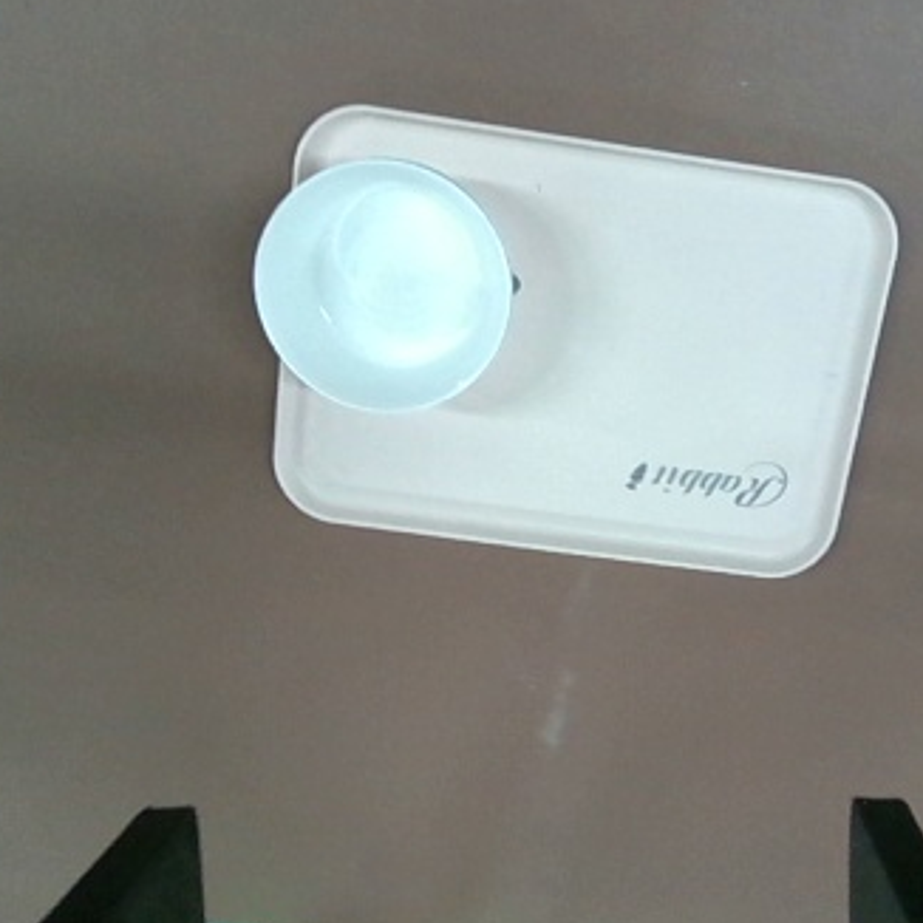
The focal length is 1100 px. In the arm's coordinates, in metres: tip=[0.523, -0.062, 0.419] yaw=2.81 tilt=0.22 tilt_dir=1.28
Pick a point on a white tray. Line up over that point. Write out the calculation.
White tray: pixel (663, 411)
Where the gripper would land: (570, 282)
Error right in the picture ≈ 0.048 m
Error up in the picture ≈ -0.071 m
Picture right, in the arm's axes = (cos(yaw), sin(yaw)) = (cos(2.81), sin(2.81)) = (-0.946, 0.326)
Picture up, in the arm's axes = (-sin(yaw), cos(yaw)) = (-0.326, -0.946)
Move = error right · picture right + error up · picture up = 0.048 · (-0.946, 0.326) + (-0.071) · (-0.326, -0.946) = (-0.022, 0.083) m
Target = tip + move = (0.523, -0.062) + (-0.022, 0.083) = (0.501, 0.021) m
Length of the move = √((-0.022)² + 0.083²) = 0.086 m
Lined up already (within 0.02 m)? 0.086 ≥ 0.02, so no
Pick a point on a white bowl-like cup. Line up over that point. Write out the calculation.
White bowl-like cup: pixel (380, 270)
Where the gripper would land: (570, 282)
Error right in the picture ≈ -0.094 m
Error up in the picture ≈ 0.012 m
Picture right, in the arm's axes = (cos(yaw), sin(yaw)) = (cos(2.81), sin(2.81)) = (-0.946, 0.326)
Picture up, in the arm's axes = (-sin(yaw), cos(yaw)) = (-0.326, -0.946)
Move = error right · picture right + error up · picture up = -0.094 · (-0.946, 0.326) + 0.012 · (-0.326, -0.946) = (0.085, -0.042) m
Target = tip + move = (0.523, -0.062) + (0.085, -0.042) = (0.608, -0.104) m
Length of the move = √(0.085² + (-0.042)²) = 0.095 m
Lined up already (within 0.02 m)? 0.095 ≥ 0.02, so no
